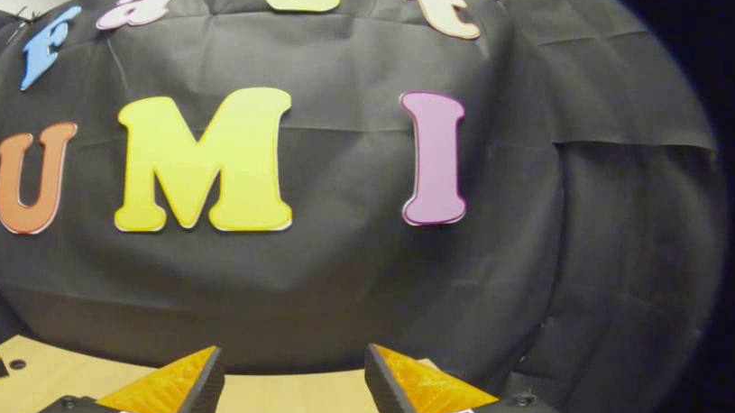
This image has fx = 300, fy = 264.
how far away is the spot at <141, 83> from the spot at <351, 45>
A. 49 cm B. 70 cm
A
how far away is the spot at <507, 283> from the spot at <186, 32>
A. 392 cm B. 107 cm C. 205 cm D. 56 cm
B
how far away is the spot at <446, 366> from the spot at <319, 26>
A. 166 cm B. 106 cm
B
Which has the larger distance to the camera, the spot at <351, 45> or the spot at <507, 283>?
A. the spot at <507, 283> B. the spot at <351, 45>
A
How far away from the viewer does the spot at <186, 32> sit?
A. 19 cm B. 30 cm C. 47 cm D. 12 cm
C
The spot at <446, 366> is further than the spot at <319, 26> by how much?
A. 9 cm B. 19 cm
A
camera distance: the spot at <541, 255> less than the spot at <141, 83>?
A. Yes B. No
B
